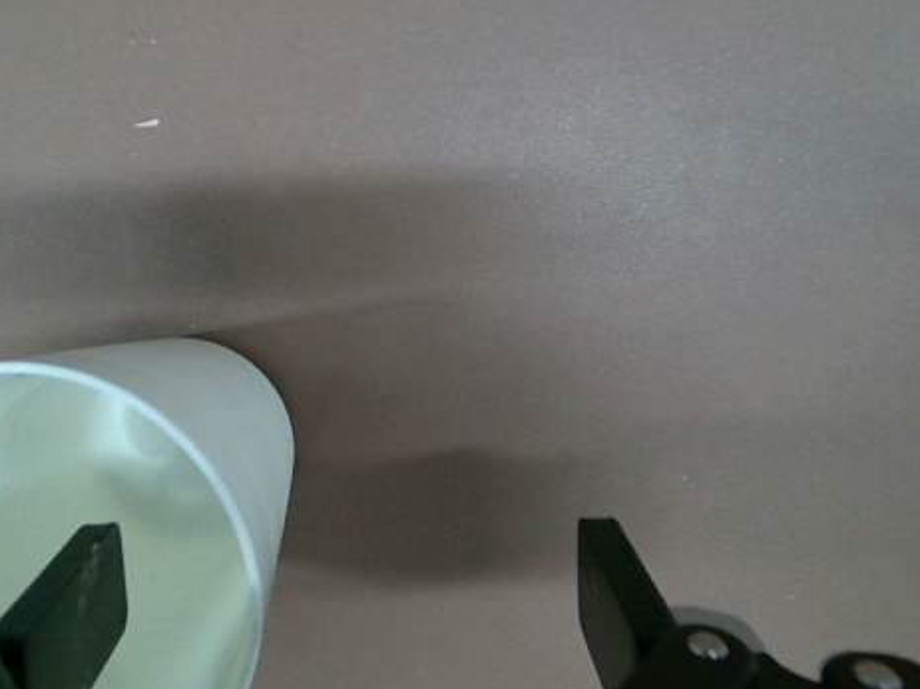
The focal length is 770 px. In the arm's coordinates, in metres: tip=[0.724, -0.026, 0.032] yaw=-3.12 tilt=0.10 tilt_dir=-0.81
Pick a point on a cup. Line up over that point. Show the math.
Cup: at (188, 431)
Going straight down, the gripper lands at: (366, 479)
Offset right in the image: about -0.020 m
Offset up in the image: about 0.033 m
Image right, in the arm's axes = (cos(yaw), sin(yaw)) = (cos(-3.12), sin(-3.12)) = (-1.000, -0.022)
Image up, in the arm's axes = (-sin(yaw), cos(yaw)) = (0.022, -1.000)
Move = offset right * image right + offset up * image up = -0.020 * (-1.000, -0.022) + 0.033 * (0.022, -1.000) = (0.021, -0.033) m
Goal = tip + move = (0.724, -0.026) + (0.021, -0.033) = (0.745, -0.059) m
Length of the move = sqrt(0.021^2 + (-0.033)^2) = 0.039 m
Lined up before the move (within 0.02 m)? 0.039 >= 0.02, so no
